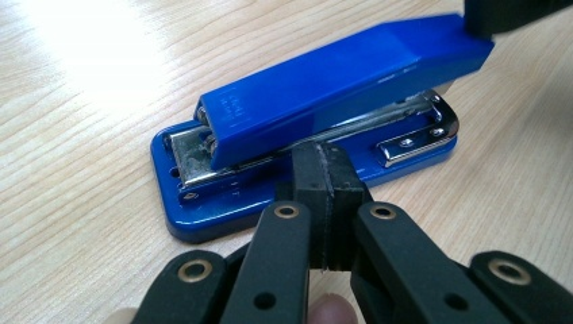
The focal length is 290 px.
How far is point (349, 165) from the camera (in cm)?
7.4
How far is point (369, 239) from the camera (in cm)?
4.9
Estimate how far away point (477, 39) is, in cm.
10.2
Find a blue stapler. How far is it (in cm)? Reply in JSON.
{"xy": [346, 96], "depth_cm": 9.3}
